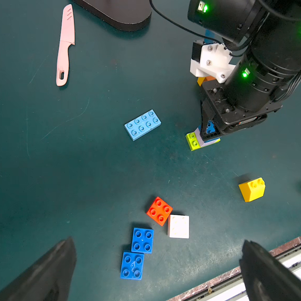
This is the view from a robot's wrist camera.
> Quick one: lateral offset from the jaws to the light-blue brick @ x=142, y=125?
Left: 1.2 inches
> Quick one: lateral offset from the jaws to the pink knife @ x=65, y=46?
Left: 7.4 inches
> The pink knife @ x=65, y=46: how far in front of the fingers, along the direction the hand points?
~13.5 inches
